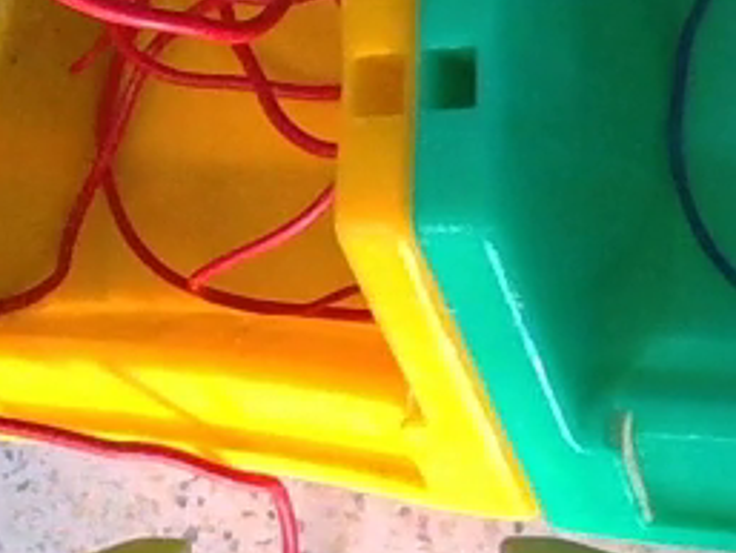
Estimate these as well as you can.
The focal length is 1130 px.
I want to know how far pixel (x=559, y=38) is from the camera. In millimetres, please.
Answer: 131 millimetres.
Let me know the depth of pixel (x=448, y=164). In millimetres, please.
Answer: 119 millimetres.
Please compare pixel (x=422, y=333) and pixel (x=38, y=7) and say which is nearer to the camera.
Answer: Pixel (x=422, y=333).
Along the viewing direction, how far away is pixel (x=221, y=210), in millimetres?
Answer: 225 millimetres.
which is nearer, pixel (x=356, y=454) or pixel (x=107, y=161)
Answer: Pixel (x=356, y=454).
